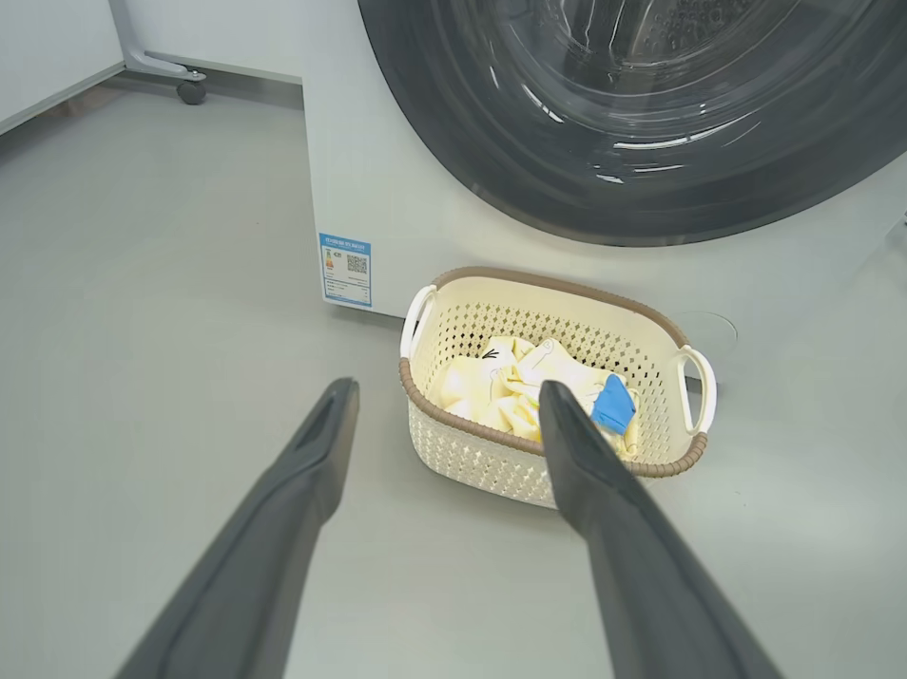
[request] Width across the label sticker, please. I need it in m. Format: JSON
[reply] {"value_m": 0.07}
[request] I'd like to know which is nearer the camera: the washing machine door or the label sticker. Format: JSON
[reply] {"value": "washing machine door"}
